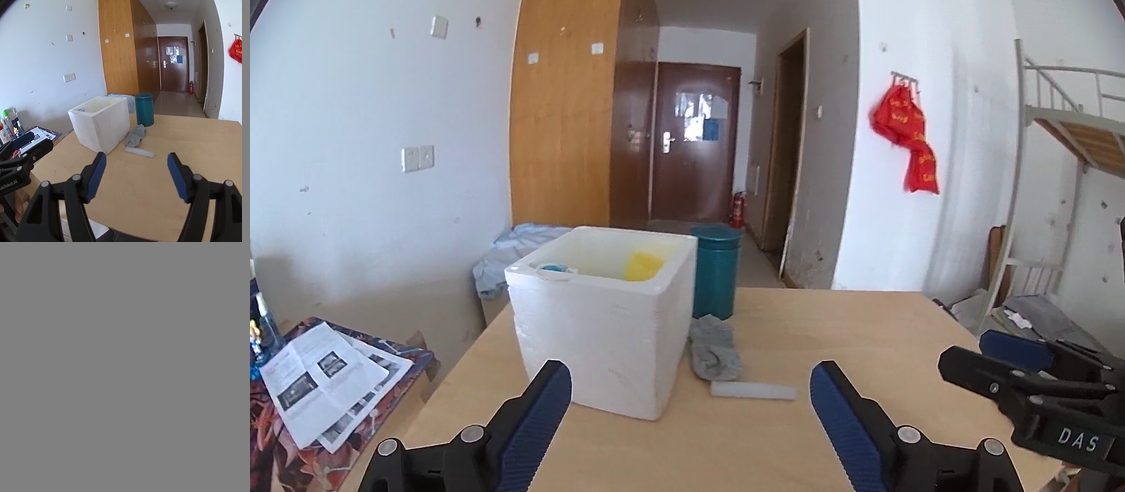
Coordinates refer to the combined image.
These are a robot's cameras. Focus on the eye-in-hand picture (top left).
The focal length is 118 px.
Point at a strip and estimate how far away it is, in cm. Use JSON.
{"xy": [139, 151], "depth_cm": 40.4}
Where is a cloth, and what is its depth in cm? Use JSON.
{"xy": [136, 136], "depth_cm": 45.4}
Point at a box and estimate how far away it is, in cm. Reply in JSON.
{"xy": [100, 123], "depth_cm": 35.2}
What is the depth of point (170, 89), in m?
4.004
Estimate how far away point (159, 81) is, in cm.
368.2
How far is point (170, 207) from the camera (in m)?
0.217
